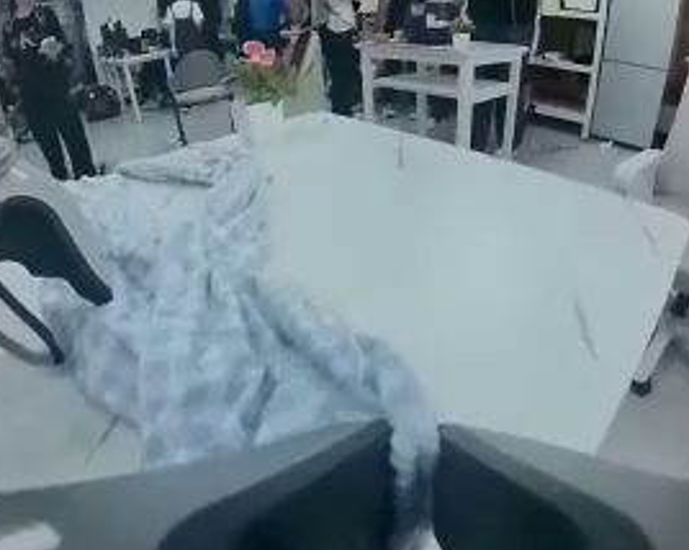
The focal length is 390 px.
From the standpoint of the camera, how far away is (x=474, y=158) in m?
0.495

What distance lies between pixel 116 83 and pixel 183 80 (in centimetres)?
346.6

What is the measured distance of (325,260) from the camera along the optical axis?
337mm

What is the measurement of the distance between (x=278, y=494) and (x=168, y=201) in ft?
1.533

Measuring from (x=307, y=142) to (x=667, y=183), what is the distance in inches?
44.22

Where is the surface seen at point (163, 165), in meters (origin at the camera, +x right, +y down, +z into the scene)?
(-0.270, -0.154, 0.545)

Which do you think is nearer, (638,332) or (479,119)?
(638,332)

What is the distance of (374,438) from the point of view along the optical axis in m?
0.102

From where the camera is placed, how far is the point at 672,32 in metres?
1.767

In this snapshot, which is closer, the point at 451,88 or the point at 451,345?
the point at 451,345

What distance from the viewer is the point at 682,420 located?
0.803 metres

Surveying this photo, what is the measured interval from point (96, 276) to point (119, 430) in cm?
9.9

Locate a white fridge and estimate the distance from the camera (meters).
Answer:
[641,14], 1.869 meters

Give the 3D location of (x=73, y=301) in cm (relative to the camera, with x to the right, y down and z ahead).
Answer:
(-22.1, 2.5, 29.6)

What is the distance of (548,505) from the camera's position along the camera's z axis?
6.3cm

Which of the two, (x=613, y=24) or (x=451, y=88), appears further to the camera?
(x=613, y=24)

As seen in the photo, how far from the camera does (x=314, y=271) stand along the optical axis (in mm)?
328

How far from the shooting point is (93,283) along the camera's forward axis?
24.6 centimetres
